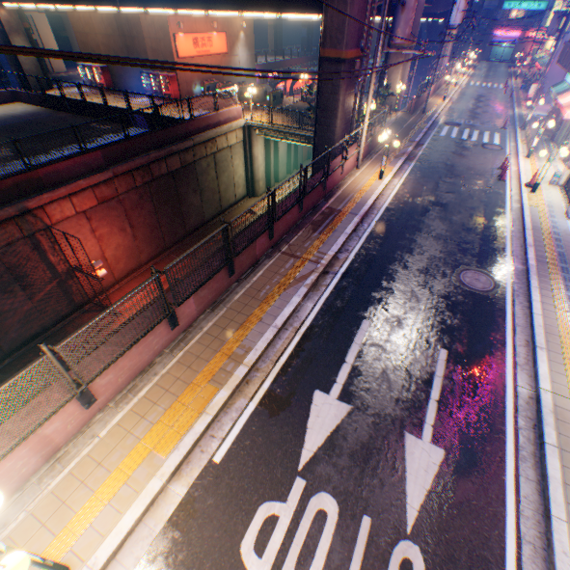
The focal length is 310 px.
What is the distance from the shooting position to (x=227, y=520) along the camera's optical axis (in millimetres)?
5312

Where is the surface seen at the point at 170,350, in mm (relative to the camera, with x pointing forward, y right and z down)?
(7714, -2829, 1628)

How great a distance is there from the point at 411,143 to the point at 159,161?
647 inches

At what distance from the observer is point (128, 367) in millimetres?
6863

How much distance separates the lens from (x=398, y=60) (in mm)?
25432

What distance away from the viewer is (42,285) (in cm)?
1504

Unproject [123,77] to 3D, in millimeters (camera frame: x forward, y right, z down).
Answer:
(30140, -15300, -19750)

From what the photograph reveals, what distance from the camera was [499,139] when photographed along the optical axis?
22.9 m

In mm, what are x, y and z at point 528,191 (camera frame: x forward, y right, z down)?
(15304, 12323, -4731)

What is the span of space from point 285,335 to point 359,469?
3.62 metres

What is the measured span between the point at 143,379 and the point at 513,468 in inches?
313

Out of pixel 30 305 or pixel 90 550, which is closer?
pixel 90 550

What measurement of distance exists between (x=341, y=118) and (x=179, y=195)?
11.3m

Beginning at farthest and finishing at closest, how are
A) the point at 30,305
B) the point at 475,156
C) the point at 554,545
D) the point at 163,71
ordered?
1. the point at 163,71
2. the point at 475,156
3. the point at 30,305
4. the point at 554,545

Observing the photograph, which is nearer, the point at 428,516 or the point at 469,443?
the point at 428,516

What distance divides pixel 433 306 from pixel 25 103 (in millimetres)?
34968

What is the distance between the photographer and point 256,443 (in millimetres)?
6282

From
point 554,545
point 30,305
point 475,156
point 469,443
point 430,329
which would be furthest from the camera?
point 475,156

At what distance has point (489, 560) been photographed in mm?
4867

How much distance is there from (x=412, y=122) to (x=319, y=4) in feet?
43.5

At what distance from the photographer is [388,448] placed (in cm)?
618

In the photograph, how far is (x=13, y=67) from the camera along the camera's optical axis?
28.3 m

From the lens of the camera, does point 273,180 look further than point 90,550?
Yes
